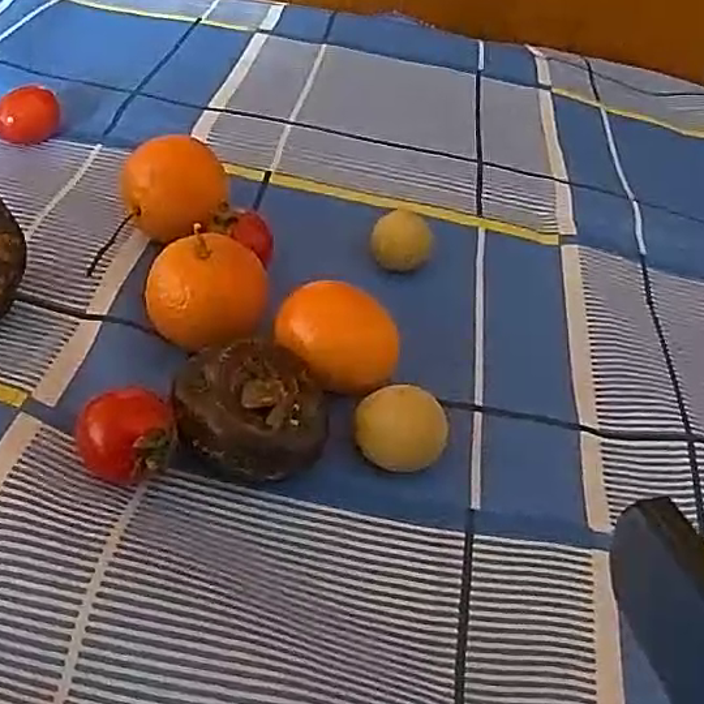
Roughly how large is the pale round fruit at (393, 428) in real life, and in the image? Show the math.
True size ≈ 2.7 cm
Endpoints: (353, 428), (447, 428)
Size in the image = 447 - 353 = 94 px
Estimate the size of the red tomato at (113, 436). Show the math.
True size ≈ 2.8 cm
Endpoints: (74, 436), (174, 436)
Size in the image = 174 - 74 = 100 px
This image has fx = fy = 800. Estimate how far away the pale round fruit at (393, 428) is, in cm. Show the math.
Distance = focal length * true size / size in the image = 800 * 2.7 / 94 = 23.0 cm
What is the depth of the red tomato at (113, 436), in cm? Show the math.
Distance = focal length * true size / size in the image = 800 * 2.8 / 100 = 22.4 cm
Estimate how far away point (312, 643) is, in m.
0.18
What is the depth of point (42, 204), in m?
0.31
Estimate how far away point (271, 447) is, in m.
0.21
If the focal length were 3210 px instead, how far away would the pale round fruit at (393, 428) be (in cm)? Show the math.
Distance = focal length * true size / size in the image = 3210 * 2.7 / 94 = 92.2 cm
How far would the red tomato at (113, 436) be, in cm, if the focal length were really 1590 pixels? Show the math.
Distance = focal length * true size / size in the image = 1590 * 2.8 / 100 = 44.5 cm
